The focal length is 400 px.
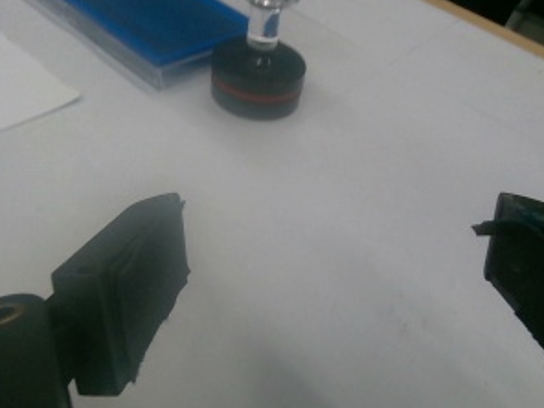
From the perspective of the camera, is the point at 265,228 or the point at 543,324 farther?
the point at 265,228

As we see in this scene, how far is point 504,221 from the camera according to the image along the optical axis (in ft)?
0.28

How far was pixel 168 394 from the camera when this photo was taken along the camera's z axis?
0.415 feet

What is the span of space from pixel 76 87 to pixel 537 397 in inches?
10.05

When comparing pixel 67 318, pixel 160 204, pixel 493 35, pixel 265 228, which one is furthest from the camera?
pixel 493 35

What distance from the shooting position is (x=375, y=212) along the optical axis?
190 millimetres

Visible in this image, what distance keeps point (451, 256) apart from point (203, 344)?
0.12 metres

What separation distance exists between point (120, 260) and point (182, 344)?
7.7cm

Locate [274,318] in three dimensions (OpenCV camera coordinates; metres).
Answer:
(0.001, 0.042, 0.148)

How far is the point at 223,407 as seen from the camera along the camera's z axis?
4.96 inches

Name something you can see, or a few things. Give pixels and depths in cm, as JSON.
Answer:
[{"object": "stamp", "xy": [258, 67], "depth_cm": 21.0}]

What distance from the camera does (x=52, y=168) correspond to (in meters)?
0.18

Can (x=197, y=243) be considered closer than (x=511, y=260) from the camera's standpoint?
No

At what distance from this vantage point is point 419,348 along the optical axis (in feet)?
0.48

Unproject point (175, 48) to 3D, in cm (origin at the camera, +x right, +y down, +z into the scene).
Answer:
(-5.4, -8.9, 23.2)

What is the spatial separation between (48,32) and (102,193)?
139 millimetres

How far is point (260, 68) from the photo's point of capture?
21.0 centimetres

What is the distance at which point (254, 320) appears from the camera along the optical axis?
146 mm
